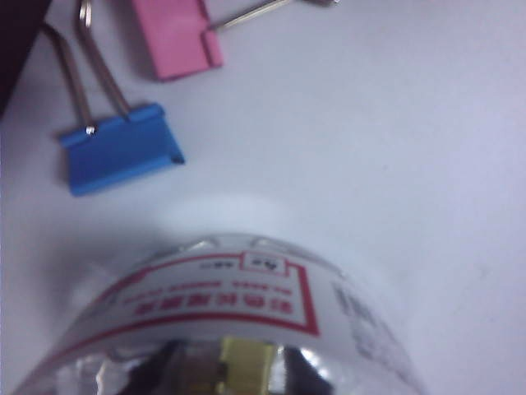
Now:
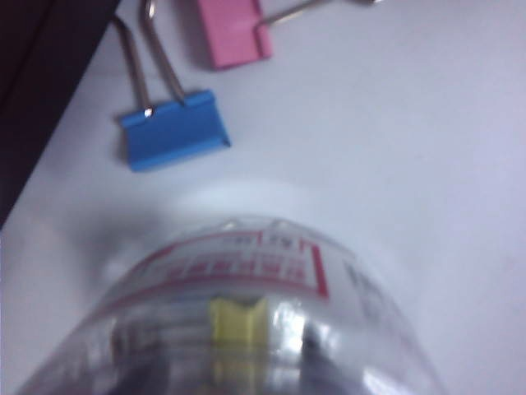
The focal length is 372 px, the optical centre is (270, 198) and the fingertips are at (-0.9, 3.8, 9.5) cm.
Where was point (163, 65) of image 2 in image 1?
[104, 77]
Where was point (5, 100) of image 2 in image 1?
out of view
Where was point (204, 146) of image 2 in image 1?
[155, 165]
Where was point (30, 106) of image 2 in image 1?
out of view
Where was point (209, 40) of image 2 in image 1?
[150, 49]
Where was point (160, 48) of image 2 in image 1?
[100, 59]
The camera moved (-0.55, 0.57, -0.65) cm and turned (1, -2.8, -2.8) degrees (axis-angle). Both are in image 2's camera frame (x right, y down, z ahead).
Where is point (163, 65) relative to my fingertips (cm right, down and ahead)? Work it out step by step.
Match in image 1: (104, 77)
Lens distortion: small
Corrected for the turn = (104, 77) rotated by (-1, 2.8, 2.8) degrees = (132, 79)
Parallax in x = 132 − 163 = -31 px
Pixels from centre = 132 − 270 = -138 px
Depth = (focal length × move right − pixels from centre × move ahead) ÷ parallax = (372 × (-0.55) − (-138) × (-0.65)) ÷ (-31) = (-204.6 − 89.7) ÷ (-31) = -294.3 ÷ (-31) = 9.5 cm
Right of the camera = (x − centre x) × depth ÷ focal length = (163 − 270) × 9.5 ÷ 372 = -2.7 cm
Down from the camera = (y − centre y) × depth ÷ focal length = (65 − 198) × 9.5 ÷ 372 = -3.4 cm
From the fingertips = (right, down, depth) − fingertips = (-2.7, -3.4, 9.5) − (-0.9, 3.8, 9.5) = (-1.8, -7.2, 0.0) cm
Between the fingers? no
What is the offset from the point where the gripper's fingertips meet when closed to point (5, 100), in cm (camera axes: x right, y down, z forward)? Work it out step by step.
Match in image 1: out of view, so can't triangulate
Depth by eye ≈ 8.3 cm
Right of the camera = (x − centre x) × depth ÷ focal length = (5 − 270) × 8.3 ÷ 372 = -5.9 cm
Down from the camera = (y − centre y) × depth ÷ focal length = (100 − 198) × 8.3 ÷ 372 = -2.2 cm
From the fingertips = (right, down, depth) − fingertips = (-5.9, -2.2, 8.3) − (-0.9, 3.8, 9.5) = (-5.0, -6.0, -1.2) cm
Between the fingers? no
